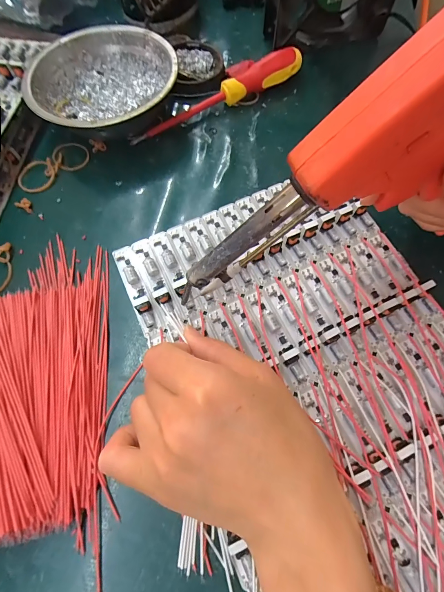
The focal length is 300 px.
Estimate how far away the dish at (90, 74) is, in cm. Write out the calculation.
Edges: (22, 80), (175, 79)
Actual size ~ 13.7 cm
Size in pixels = sqrt((175 - 22)**2 + (80 - 79)**2) = 153 px
Depth = focal length * actual size / size in pixels = 300 * 13.7 / 153 = 26.9 cm
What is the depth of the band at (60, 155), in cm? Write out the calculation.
Edges: (51, 156), (90, 156)
Actual size ~ 3.4 cm
Size in pixels = 90 - 51 = 39 px
Depth = focal length * actual size / size in pixels = 300 * 3.4 / 39 = 26.2 cm
